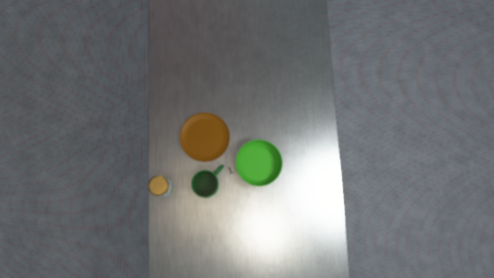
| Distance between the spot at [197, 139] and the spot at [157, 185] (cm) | 21.2 |
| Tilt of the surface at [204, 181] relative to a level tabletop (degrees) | 1 |
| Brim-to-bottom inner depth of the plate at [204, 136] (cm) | 0.8 |
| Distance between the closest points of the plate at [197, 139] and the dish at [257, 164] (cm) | 4.0 |
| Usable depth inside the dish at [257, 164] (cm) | 3.9 |
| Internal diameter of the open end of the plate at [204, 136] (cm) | 14.5 |
